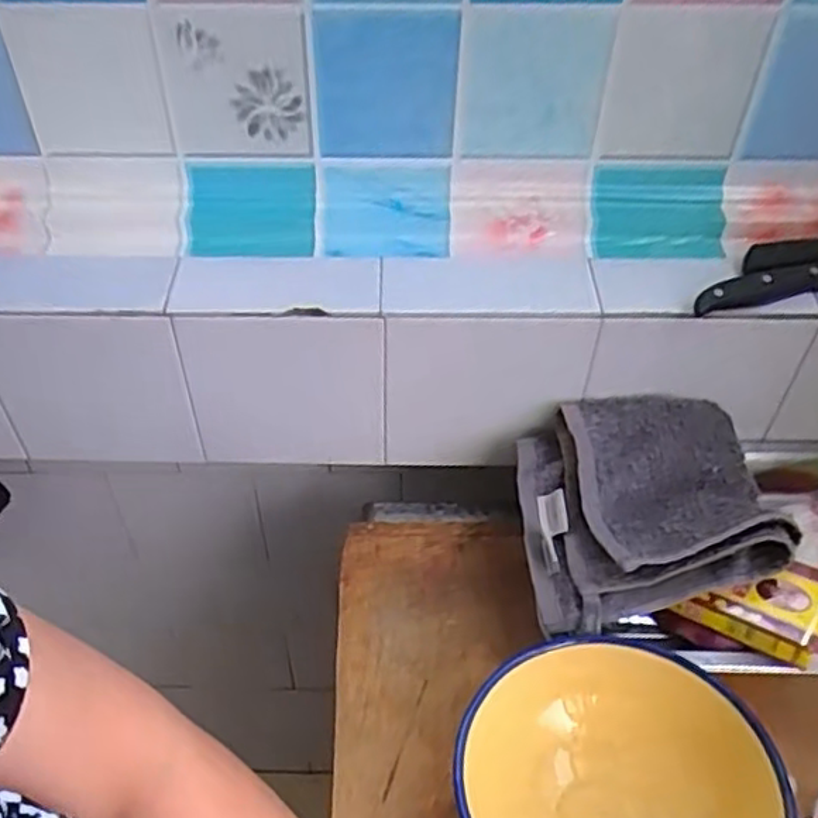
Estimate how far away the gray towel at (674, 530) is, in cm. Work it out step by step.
Edge pixels: (522, 529), (798, 530)
Actual size: about 18.9 cm
Apparent size = sqrt((798 - 522)^2 + (530 - 529)^2) = 276 px
Focal length: about 820 px
Distance from the camera = focal length * actual size / apparent size = 820 * 18.9 / 276 = 56.2 cm
